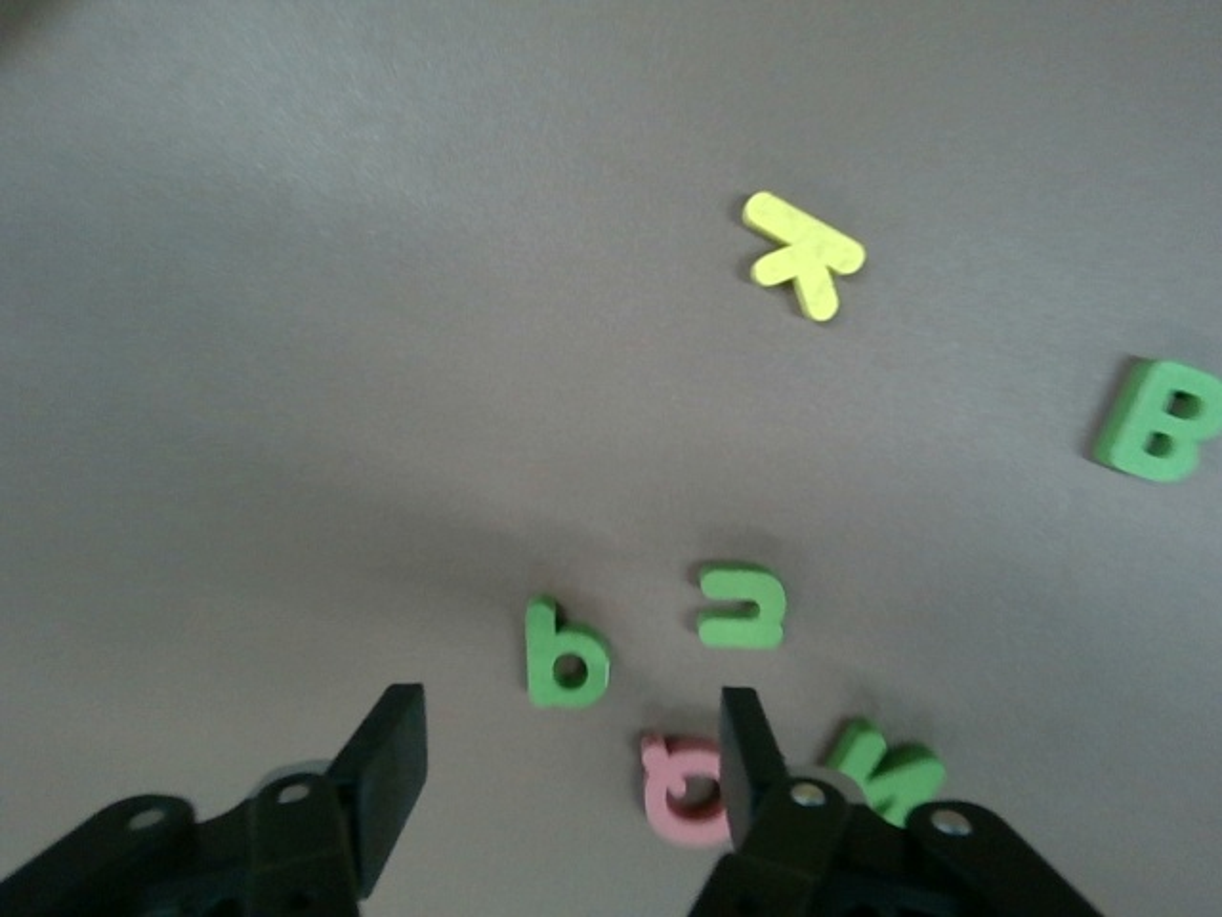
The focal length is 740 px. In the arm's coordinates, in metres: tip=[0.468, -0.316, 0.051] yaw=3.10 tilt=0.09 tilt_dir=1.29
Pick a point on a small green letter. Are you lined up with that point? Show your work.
Small green letter: pixel (1169, 405)
Going straight down, the gripper lands at: (585, 651)
Gap right in the picture ≈ 0.162 m
Gap up in the picture ≈ 0.069 m
Picture right, in the arm's axes = (cos(yaw), sin(yaw)) = (cos(3.10), sin(3.10)) = (-0.999, 0.042)
Picture up, in the arm's axes = (-sin(yaw), cos(yaw)) = (-0.042, -0.999)
Move = gap right × picture right + gap up × picture up = 0.162 × (-0.999, 0.042) + 0.069 × (-0.042, -0.999) = (-0.165, -0.062) m
Goal = tip + move = (0.468, -0.316) + (-0.165, -0.062) = (0.303, -0.378) m
Distance to move = √((-0.165)² + (-0.062)²) = 0.176 m
Lined up (within 0.02 m)? 0.176 ≥ 0.02, so no
